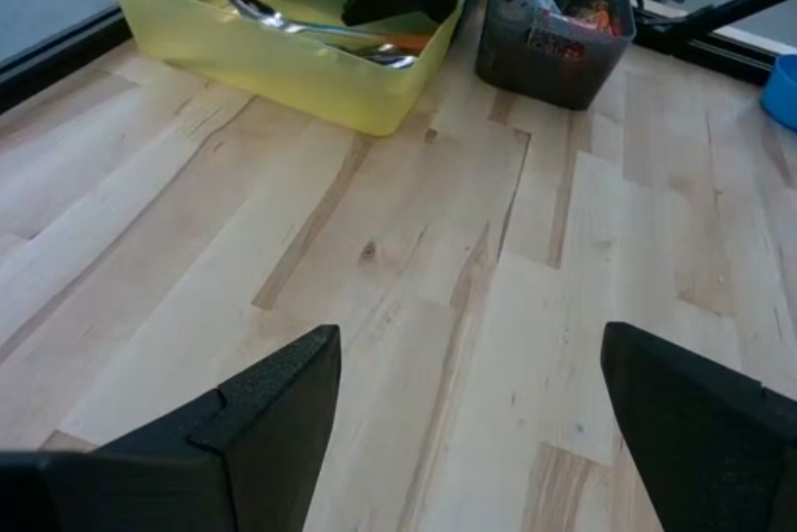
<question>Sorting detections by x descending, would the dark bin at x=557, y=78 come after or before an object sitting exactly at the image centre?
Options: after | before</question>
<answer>before</answer>
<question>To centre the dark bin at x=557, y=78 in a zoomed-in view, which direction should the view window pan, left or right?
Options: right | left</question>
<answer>right</answer>
